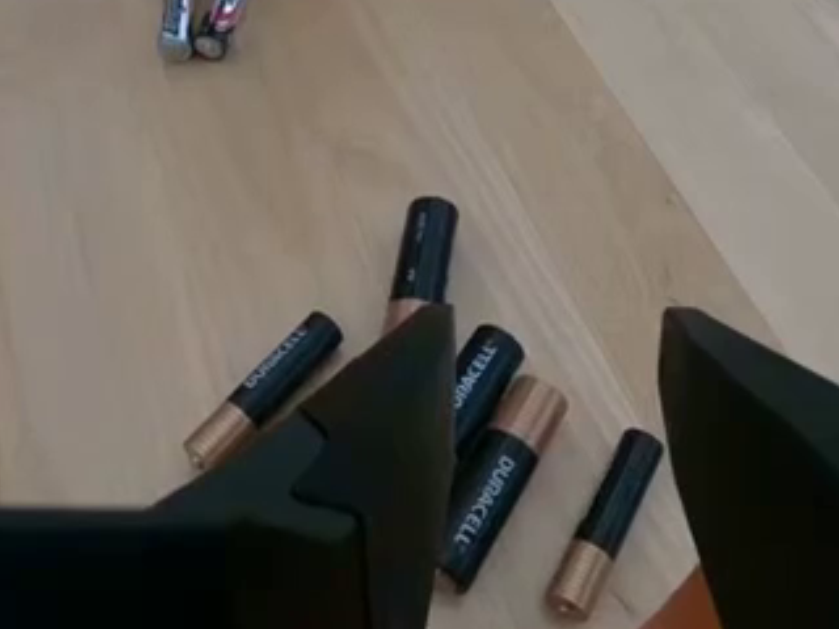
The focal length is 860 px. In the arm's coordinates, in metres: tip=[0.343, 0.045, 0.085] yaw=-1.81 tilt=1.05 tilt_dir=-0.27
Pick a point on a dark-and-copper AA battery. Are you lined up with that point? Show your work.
Dark-and-copper AA battery: pixel (491, 480)
Where the gripper would land if it went straight down: (505, 556)
Offset right in the picture ≈ -0.003 m
Offset up in the picture ≈ 0.014 m
Picture right, in the arm's axes = (cos(yaw), sin(yaw)) = (cos(-1.81), sin(-1.81)) = (-0.237, -0.972)
Picture up, in the arm's axes = (-sin(yaw), cos(yaw)) = (0.972, -0.237)
Move = offset right × picture right + offset up × picture up = -0.003 × (-0.237, -0.972) + 0.014 × (0.972, -0.237) = (0.014, 0.000) m
New position = tip + move = (0.343, 0.045) + (0.014, 0.000) = (0.357, 0.045) m
Length of the move = √(0.014² + 0.000²) = 0.014 m
Lined up (within 0.02 m)? 0.014 < 0.02, so yes
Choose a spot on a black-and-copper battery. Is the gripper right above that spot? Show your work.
Black-and-copper battery: pixel (310, 342)
Where the gripper would land if it went straight down: (505, 556)
Offset right in the picture ≈ -0.046 m
Offset up in the picture ≈ 0.043 m
Picture right, in the arm's axes = (cos(yaw), sin(yaw)) = (cos(-1.81), sin(-1.81)) = (-0.237, -0.972)
Picture up, in the arm's axes = (-sin(yaw), cos(yaw)) = (0.972, -0.237)
Move = offset right × picture right + offset up × picture up = -0.046 × (-0.237, -0.972) + 0.043 × (0.972, -0.237) = (0.053, 0.035) m
New position = tip + move = (0.343, 0.045) + (0.053, 0.035) = (0.396, 0.080) m
Length of the move = √(0.053² + 0.035²) = 0.064 m
Lined up (within 0.02 m)? 0.064 ≥ 0.02, so no
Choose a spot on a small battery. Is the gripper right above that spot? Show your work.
Small battery: pixel (224, 19)
Where the gripper would land if it went straight down: (505, 556)
Offset right in the picture ≈ -0.085 m
Offset up in the picture ≈ 0.152 m
Picture right, in the arm's axes = (cos(yaw), sin(yaw)) = (cos(-1.81), sin(-1.81)) = (-0.237, -0.972)
Picture up, in the arm's axes = (-sin(yaw), cos(yaw)) = (0.972, -0.237)
Move = offset right × picture right + offset up × picture up = -0.085 × (-0.237, -0.972) + 0.152 × (0.972, -0.237) = (0.168, 0.047) m
New position = tip + move = (0.343, 0.045) + (0.168, 0.047) = (0.511, 0.092) m
Length of the move = √(0.168² + 0.047²) = 0.174 m
Lined up (within 0.02 m)? 0.174 ≥ 0.02, so no
